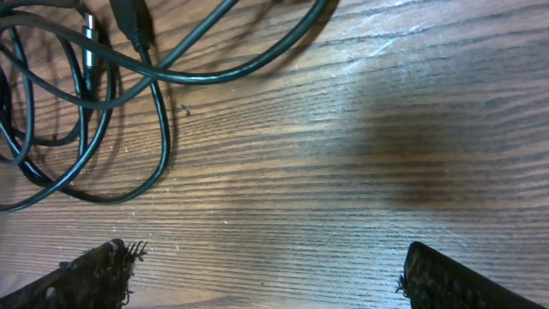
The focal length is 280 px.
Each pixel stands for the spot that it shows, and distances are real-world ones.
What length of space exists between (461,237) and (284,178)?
0.080 metres

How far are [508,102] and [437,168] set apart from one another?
34 mm

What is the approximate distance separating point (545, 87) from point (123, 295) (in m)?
0.161

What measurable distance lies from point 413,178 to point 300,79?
66 millimetres

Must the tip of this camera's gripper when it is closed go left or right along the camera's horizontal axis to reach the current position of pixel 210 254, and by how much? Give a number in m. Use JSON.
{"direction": "left", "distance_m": 0.036}

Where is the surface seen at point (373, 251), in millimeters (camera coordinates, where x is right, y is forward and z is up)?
(47, 129, -46)

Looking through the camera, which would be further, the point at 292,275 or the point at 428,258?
the point at 292,275

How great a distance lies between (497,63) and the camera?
3.96 inches

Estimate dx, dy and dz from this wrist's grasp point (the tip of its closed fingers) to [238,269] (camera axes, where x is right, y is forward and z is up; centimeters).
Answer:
(-1.9, 6.5, -3.2)

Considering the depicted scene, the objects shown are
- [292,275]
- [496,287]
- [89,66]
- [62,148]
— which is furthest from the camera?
[62,148]

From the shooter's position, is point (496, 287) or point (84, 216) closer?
point (496, 287)

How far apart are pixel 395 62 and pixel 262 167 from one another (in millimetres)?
77

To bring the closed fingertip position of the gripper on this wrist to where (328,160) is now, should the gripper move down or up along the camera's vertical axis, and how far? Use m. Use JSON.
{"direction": "up", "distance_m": 0.031}

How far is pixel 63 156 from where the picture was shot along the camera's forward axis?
0.653 feet

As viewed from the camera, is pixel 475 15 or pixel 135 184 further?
pixel 135 184

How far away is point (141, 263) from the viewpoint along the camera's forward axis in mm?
189

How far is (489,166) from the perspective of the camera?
10.7 centimetres

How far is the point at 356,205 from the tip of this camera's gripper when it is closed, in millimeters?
53

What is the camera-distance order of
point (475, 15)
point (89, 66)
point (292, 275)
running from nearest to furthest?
point (475, 15) → point (292, 275) → point (89, 66)

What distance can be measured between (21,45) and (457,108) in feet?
0.876

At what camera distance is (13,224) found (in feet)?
0.789

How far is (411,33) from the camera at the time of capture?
0.356ft

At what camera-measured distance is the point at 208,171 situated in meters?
0.155

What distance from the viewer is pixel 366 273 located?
0.434 feet

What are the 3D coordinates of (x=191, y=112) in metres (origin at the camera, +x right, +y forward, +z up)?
(-0.044, 0.152, 0.022)

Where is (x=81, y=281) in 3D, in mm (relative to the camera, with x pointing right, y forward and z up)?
(-50, 72, -34)

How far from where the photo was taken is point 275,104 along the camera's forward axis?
134 millimetres
